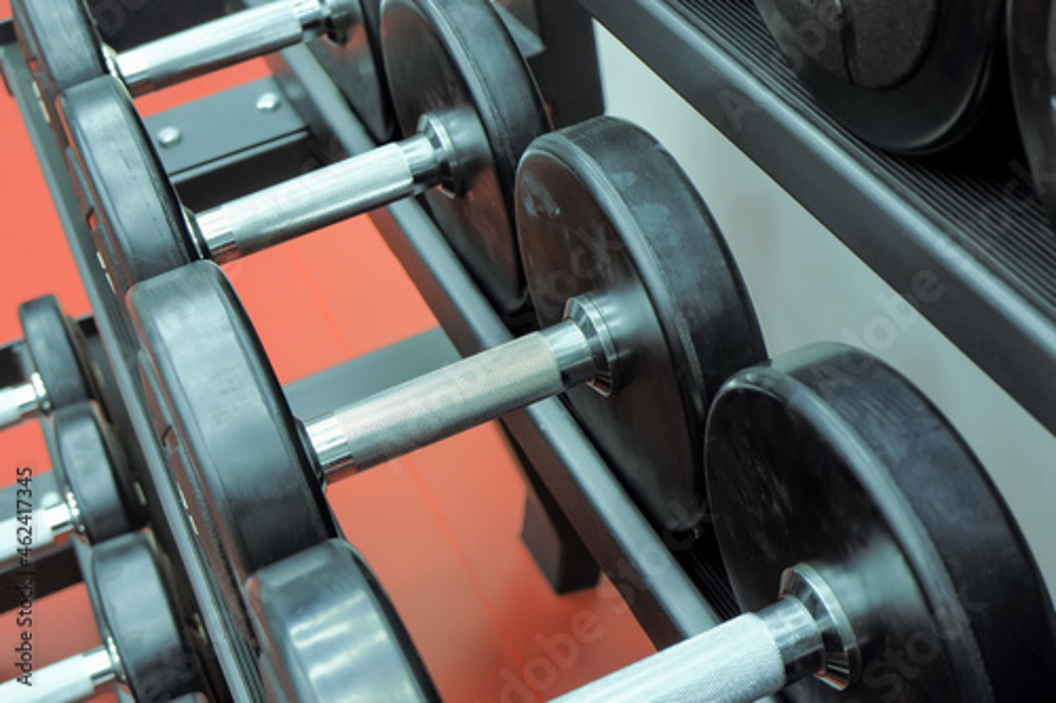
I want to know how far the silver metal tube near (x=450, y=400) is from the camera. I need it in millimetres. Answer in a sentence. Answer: Seen from the camera, the silver metal tube near (x=450, y=400) lies at a depth of 952 mm.
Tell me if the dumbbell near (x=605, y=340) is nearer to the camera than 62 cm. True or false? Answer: False
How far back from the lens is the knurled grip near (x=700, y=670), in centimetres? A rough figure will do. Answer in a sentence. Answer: Measured from the camera, the knurled grip near (x=700, y=670) is 83 cm away.
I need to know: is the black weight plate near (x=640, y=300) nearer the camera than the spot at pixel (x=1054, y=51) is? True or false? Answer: False
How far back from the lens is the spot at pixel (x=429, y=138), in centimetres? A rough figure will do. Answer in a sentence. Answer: The camera is separated from the spot at pixel (x=429, y=138) by 110 cm.
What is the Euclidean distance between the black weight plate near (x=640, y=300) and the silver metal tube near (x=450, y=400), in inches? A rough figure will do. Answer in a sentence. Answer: The distance from the black weight plate near (x=640, y=300) to the silver metal tube near (x=450, y=400) is 4 in.
